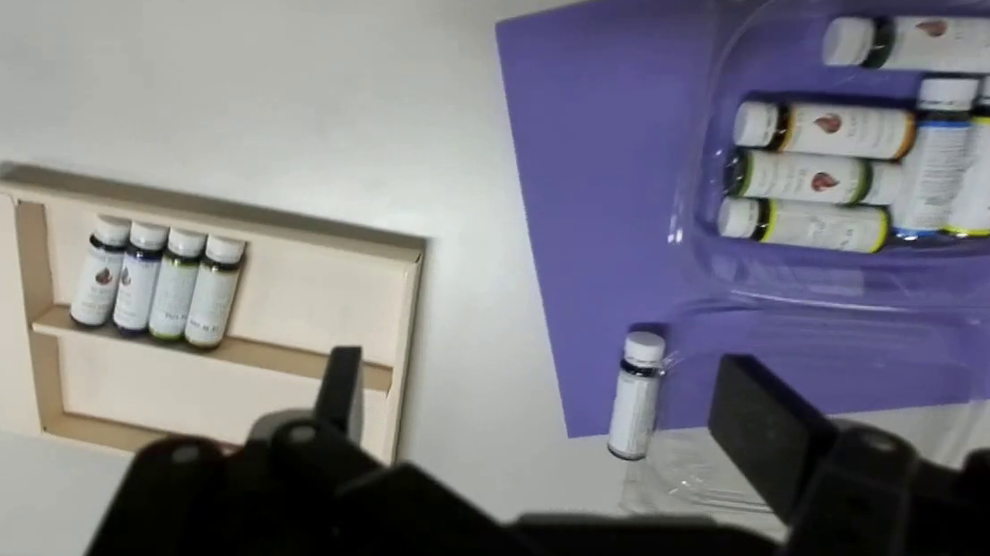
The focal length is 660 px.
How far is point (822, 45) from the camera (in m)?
0.33
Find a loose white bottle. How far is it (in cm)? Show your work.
Position in the image: (635, 400)
Edge pixels: (626, 459), (647, 331)
Apparent size = √((647 - 626)² + (459 - 331)²) = 130 px
Physical size ≈ 8.3 cm
Distance from the camera = focal length · physical size / apparent size = 660 · 8.3 / 130 = 42.1 cm
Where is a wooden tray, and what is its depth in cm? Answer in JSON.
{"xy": [320, 291], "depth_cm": 42.1}
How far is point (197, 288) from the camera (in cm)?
41.2
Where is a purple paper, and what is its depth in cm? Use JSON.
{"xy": [596, 154], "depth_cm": 36.6}
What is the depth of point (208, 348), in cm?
43.2
